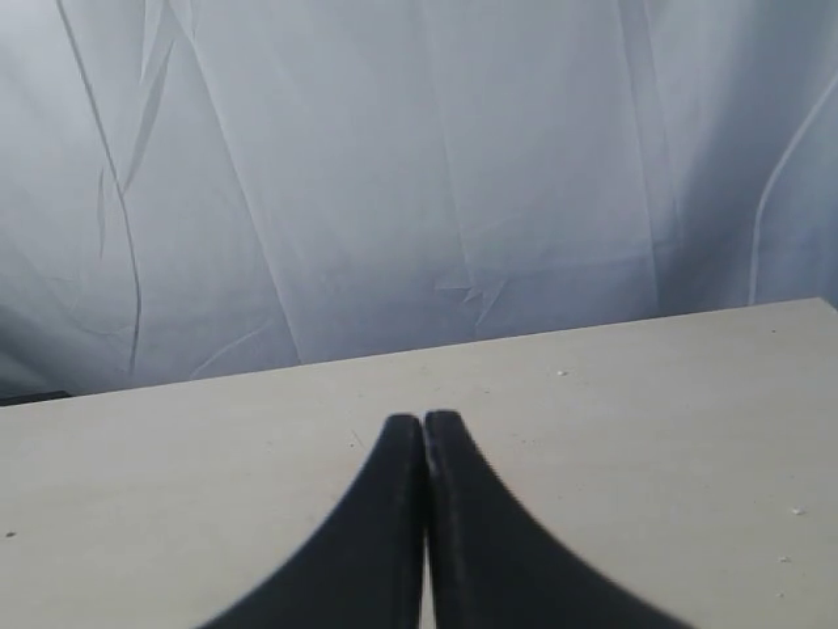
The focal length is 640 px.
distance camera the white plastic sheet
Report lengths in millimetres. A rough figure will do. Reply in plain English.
It's roughly 776 mm from the lens.
